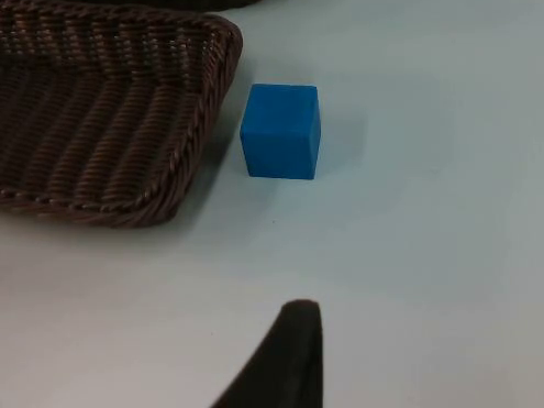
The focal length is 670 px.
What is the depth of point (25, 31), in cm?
55.1
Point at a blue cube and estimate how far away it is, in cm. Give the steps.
Pixel: (281, 130)
Edges: (278, 177), (281, 85)
Span in pixels = sqrt((281 - 278)^2 + (177 - 85)^2) = 92 px
Physical span ≈ 6.8 cm
Depth = focal length * physical span / span in pixels = 670 * 6.8 / 92 = 49.5 cm
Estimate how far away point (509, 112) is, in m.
0.528
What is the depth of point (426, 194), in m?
0.482
